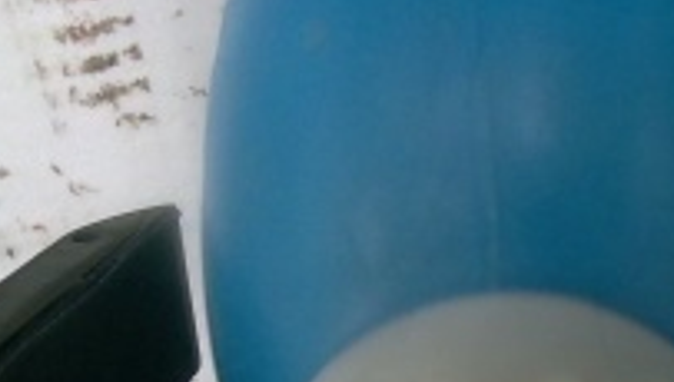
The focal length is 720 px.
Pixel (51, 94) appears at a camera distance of 11 inches.
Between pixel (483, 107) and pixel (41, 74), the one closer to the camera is pixel (483, 107).
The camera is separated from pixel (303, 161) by 3 inches.
